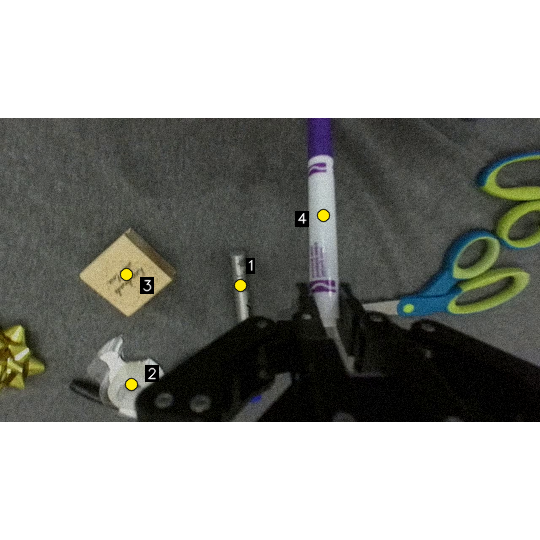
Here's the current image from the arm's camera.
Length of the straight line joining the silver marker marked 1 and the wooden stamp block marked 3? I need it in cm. 9.3 cm
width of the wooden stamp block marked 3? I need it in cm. 5.6 cm
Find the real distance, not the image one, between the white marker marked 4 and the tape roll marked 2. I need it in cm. 25.0 cm
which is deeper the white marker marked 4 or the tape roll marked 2 the tape roll
